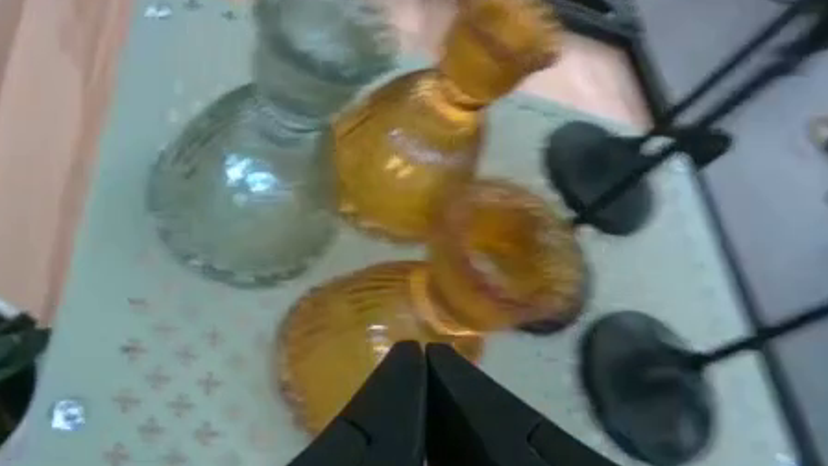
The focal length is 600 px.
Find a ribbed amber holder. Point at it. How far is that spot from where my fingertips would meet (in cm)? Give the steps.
Where the fingertips would meet: pixel (429, 368), depth ≈ 10.9 cm
Ribbed amber holder: pixel (499, 276), depth ≈ 14.5 cm
Forward = object depth - fingertip depth = 14.5 - 10.9 = 3.6 cm
Right of the fingertips ≈ 2.1 cm
Down from the fingertips ≈ -1.6 cm
Distance = sqrt(forward^2 + right^2 + down^2) = sqrt(3.6^2 + 2.1^2 + (-1.6)^2) = 4.5 cm
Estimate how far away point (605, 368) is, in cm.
24.3
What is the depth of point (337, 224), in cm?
23.1
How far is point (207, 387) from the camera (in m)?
0.186
